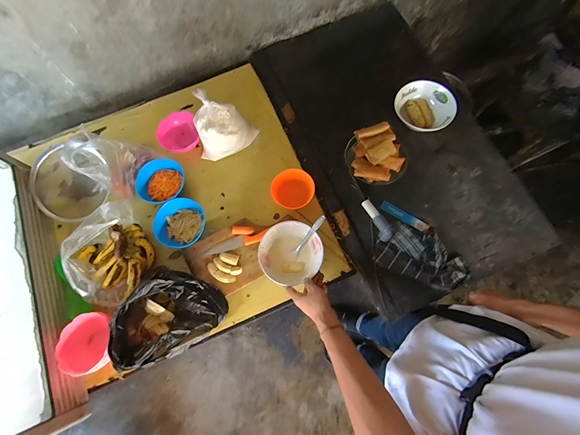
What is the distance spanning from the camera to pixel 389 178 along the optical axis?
702 millimetres

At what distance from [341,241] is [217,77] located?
0.743 meters

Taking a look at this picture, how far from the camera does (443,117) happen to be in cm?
79.6

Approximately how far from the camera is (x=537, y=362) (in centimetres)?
30.1

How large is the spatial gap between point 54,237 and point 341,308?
4.137 feet

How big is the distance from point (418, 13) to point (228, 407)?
205.7cm

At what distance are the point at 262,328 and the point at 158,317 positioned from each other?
907 millimetres

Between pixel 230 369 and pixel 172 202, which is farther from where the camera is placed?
pixel 230 369

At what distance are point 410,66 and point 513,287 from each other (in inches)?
52.95

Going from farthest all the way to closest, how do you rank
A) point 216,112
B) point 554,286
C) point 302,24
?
1. point 554,286
2. point 302,24
3. point 216,112

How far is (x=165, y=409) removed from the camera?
135.5 cm

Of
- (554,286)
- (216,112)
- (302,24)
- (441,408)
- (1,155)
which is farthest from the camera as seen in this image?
(554,286)

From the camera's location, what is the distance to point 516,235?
2.425 feet

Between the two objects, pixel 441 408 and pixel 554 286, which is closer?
pixel 441 408

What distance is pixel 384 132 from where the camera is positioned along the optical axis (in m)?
0.708

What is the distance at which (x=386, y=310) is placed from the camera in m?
0.677

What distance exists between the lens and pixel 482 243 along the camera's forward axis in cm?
71.6

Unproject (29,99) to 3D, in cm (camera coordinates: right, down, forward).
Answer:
(-80.4, -36.5, 84.5)

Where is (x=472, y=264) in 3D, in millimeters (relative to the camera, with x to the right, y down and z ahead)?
(475, 122, 709)

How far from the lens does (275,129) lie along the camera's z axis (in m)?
0.877

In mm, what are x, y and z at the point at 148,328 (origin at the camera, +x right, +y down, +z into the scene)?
(-338, 265, 652)

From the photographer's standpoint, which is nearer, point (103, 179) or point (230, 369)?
point (103, 179)

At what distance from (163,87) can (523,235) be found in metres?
1.224
